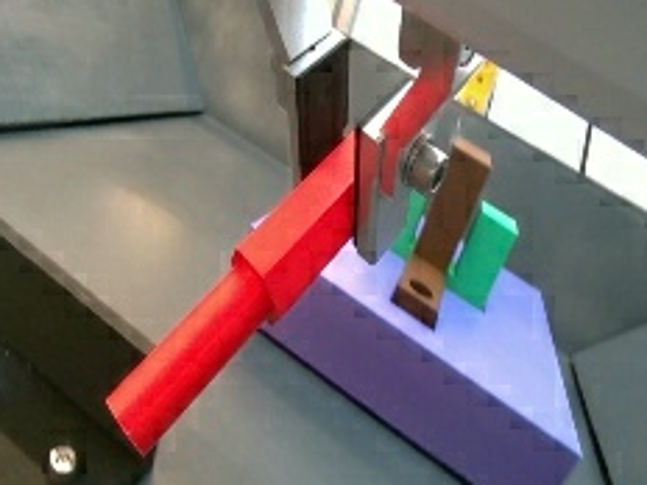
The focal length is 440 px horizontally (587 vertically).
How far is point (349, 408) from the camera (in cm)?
29.3
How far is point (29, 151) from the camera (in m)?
0.355
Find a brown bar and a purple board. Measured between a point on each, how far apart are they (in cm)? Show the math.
Brown bar: pixel (422, 285), depth ≈ 31.2 cm
Purple board: pixel (481, 394), depth ≈ 26.4 cm
Offset in the image plane ≈ 5.6 cm
Depth offset = 31.2 − 26.4 = 4.8 cm
Total distance = √(offset in the image plane² + depth offset²) = √(5.6² + 4.8²) = 7.4 cm
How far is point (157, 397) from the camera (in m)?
0.111
